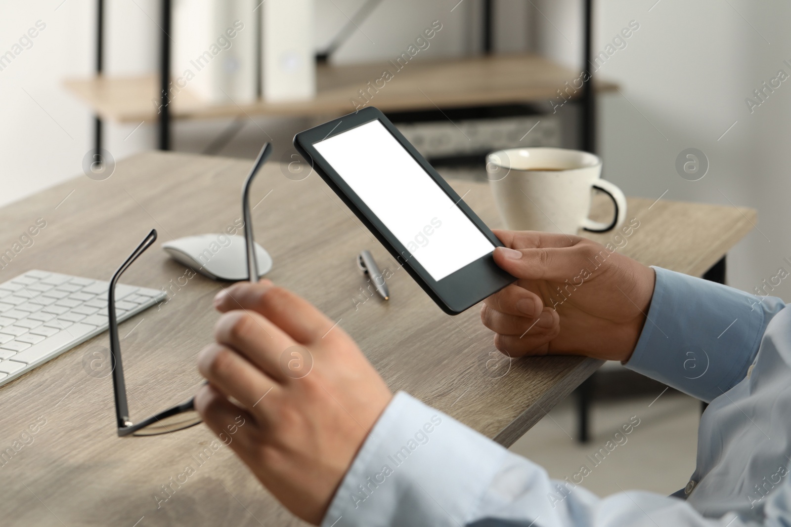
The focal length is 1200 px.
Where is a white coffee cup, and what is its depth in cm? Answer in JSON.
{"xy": [549, 190], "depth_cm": 103.5}
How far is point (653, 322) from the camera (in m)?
0.92
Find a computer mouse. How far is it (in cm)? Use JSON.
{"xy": [217, 256], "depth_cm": 101.0}
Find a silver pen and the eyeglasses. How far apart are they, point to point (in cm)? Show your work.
Silver pen: at (373, 273), depth ≈ 99.8 cm
Eyeglasses: at (119, 387), depth ≈ 77.9 cm
Difference across the image ≈ 17.6 cm
Depth difference = 99.8 - 77.9 = 21.9 cm
Distance = √(difference across the image² + depth difference²) = √(17.6² + 21.9²) = 28.1 cm
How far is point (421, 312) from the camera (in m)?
0.95
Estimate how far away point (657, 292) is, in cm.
92.0
